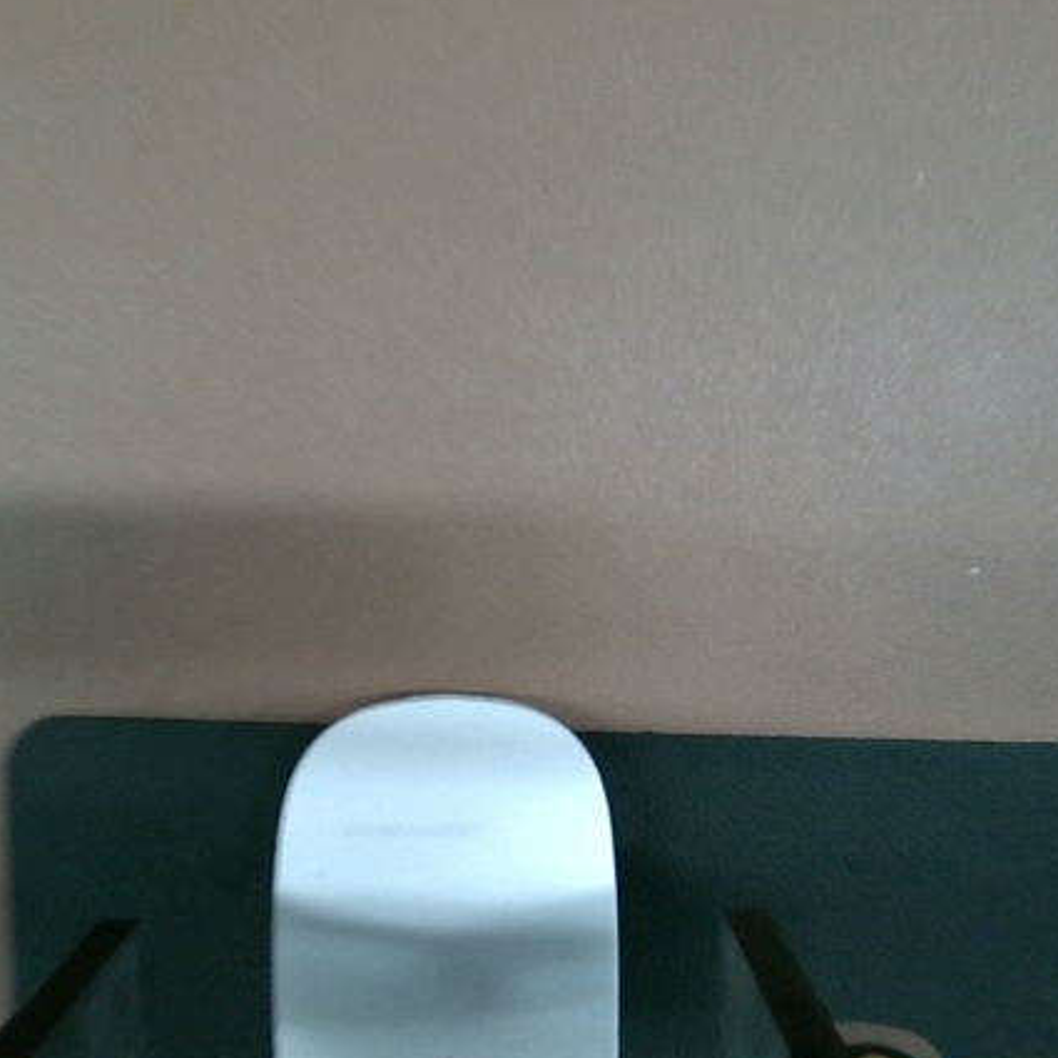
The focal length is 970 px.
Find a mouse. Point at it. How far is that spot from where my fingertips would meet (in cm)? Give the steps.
Where the fingertips would meet: pixel (440, 933), depth ≈ 16.4 cm
Mouse: pixel (444, 919), depth ≈ 16.2 cm
Ahead = object depth − fingertip depth = 16.2 − 16.4 = -0.2 cm
Right of the fingertips ≈ 0.1 cm
Down from the fingertips ≈ -0.3 cm
Distance = √(ahead² + right² + down²) = √((-0.2)² + 0.1² + (-0.3)²) = 0.4 cm
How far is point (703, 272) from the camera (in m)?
0.170
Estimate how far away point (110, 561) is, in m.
0.173
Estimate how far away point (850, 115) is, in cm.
16.7
